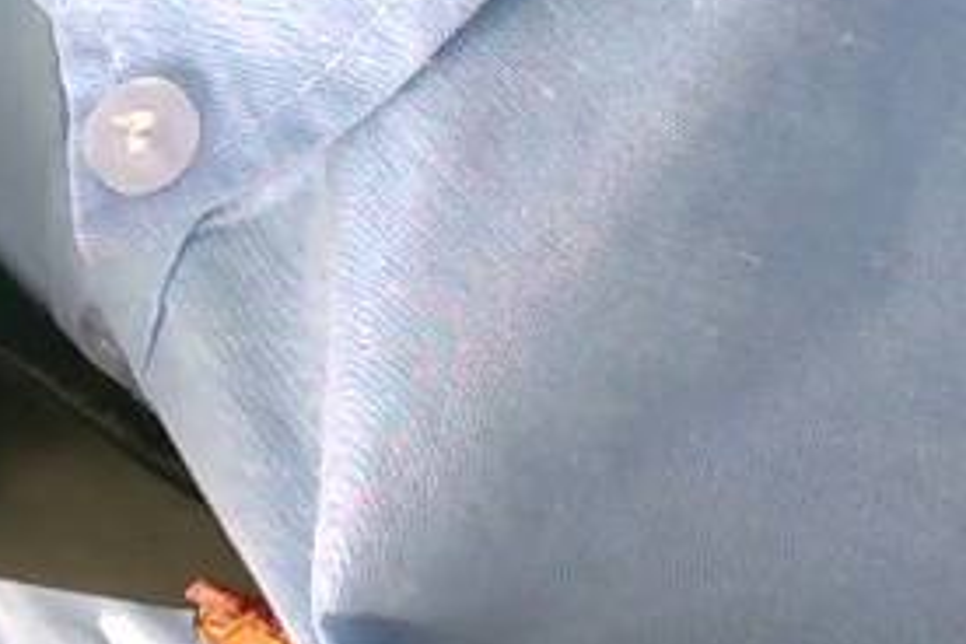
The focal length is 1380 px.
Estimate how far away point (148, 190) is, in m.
0.146
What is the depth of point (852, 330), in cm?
12.1
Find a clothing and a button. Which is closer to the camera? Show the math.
Clothing: pixel (824, 278), depth ≈ 12.0 cm
Button: pixel (141, 138), depth ≈ 14.3 cm
Compare the depths: 12.0 < 14.3
Answer: clothing
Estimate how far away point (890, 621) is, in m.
0.129
